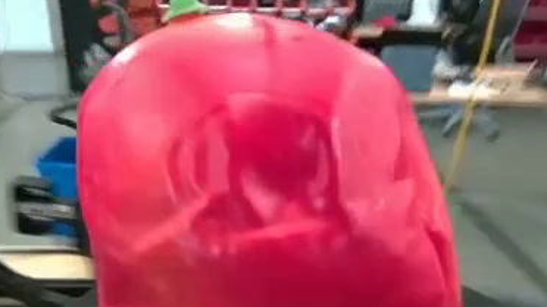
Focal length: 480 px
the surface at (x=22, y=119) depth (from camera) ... 4.04 m
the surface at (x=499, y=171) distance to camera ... 3.42 m
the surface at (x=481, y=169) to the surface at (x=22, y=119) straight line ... 3.75 m
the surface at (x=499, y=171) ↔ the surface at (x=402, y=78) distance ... 1.66 m
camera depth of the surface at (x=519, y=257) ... 2.39 m
